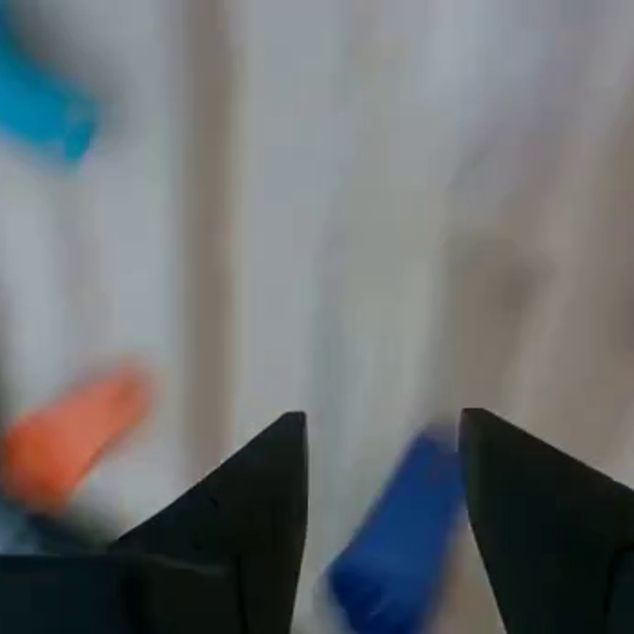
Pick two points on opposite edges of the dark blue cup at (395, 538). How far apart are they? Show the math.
Physical size: about 4.1 cm
Opposite edges: (356, 529), (448, 551)
Apparent size = sqrt((448 - 356)^2 + (551 - 529)^2) = 95 px
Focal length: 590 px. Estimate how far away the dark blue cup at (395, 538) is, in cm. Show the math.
Distance = focal length * physical size / apparent size = 590 * 4.1 / 95 = 25.5 cm
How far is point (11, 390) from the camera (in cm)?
41.2
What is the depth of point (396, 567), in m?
0.26
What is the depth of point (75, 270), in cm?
32.3
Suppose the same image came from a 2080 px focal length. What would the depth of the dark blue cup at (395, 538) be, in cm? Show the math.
Distance = focal length * physical size / apparent size = 2080 * 4.1 / 95 = 89.8 cm
